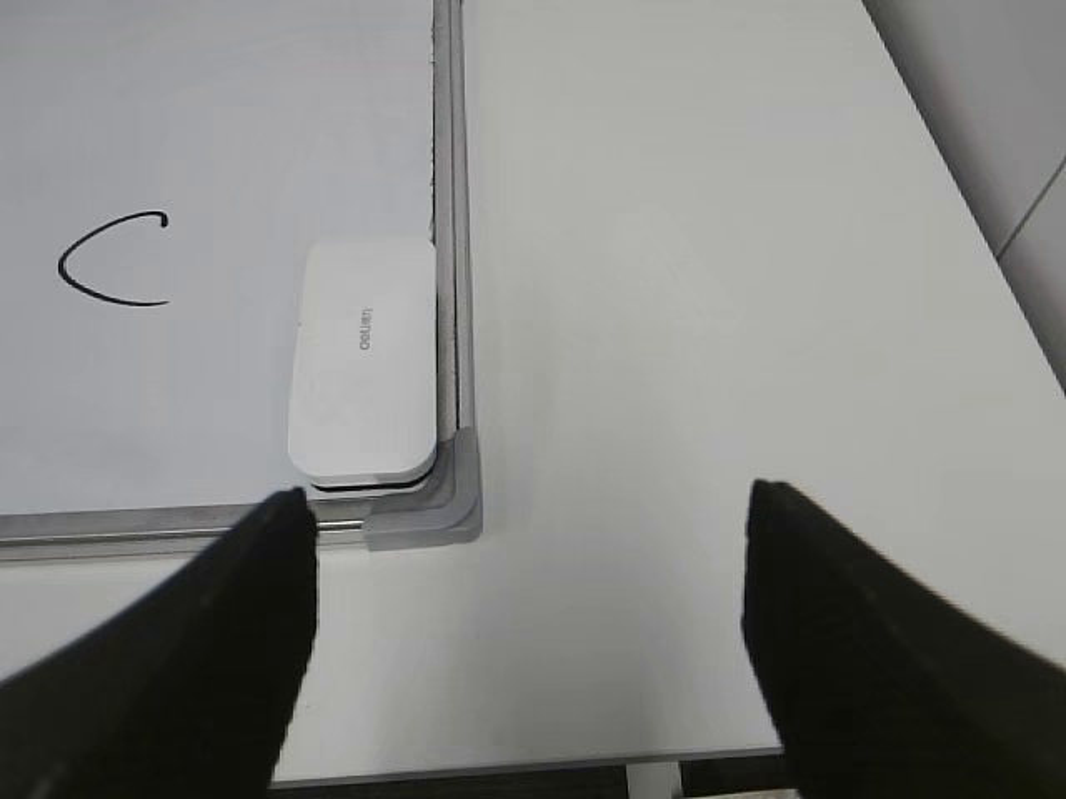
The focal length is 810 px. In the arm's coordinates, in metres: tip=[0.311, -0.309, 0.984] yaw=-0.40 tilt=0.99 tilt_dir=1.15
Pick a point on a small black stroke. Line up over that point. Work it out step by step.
Small black stroke: pixel (164, 220)
Going straight down, the gripper lands at: (502, 748)
Offset right in the image ≈ -0.181 m
Offset up in the image ≈ 0.260 m
Image right, in the arm's axes = (cos(yaw), sin(yaw)) = (cos(-0.40), sin(-0.40)) = (0.921, -0.389)
Image up, in the arm's axes = (-sin(yaw), cos(yaw)) = (0.389, 0.921)
Move = offset right · image right + offset up · image up = -0.181 · (0.921, -0.389) + 0.260 · (0.389, 0.921) = (-0.066, 0.310) m
Target = tip + move = (0.311, -0.309) + (-0.066, 0.310) = (0.245, 0.001) m
Distance to move = √((-0.066)² + 0.310²) = 0.317 m
Lined up before the move (within 0.02 m)? 0.317 ≥ 0.02, so no
